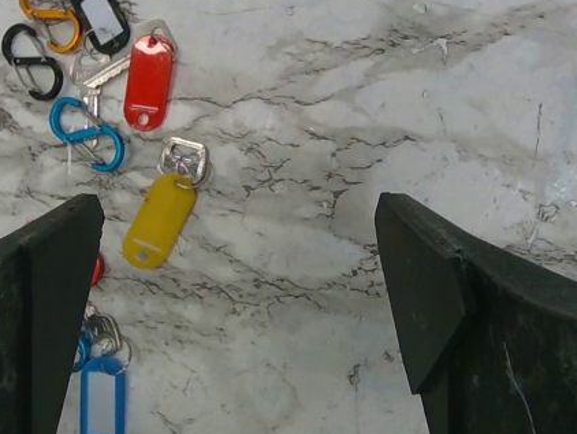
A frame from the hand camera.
To make the centring error on the blue S-shaped carabiner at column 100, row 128 worse, should the camera be rotated left or right?
[a] left
[b] right
-> b
Turn the image upside down: which of the yellow tag at column 170, row 200 or the red key at column 148, row 84 would now appear lower?
[a] the red key
[b] the yellow tag
-> a
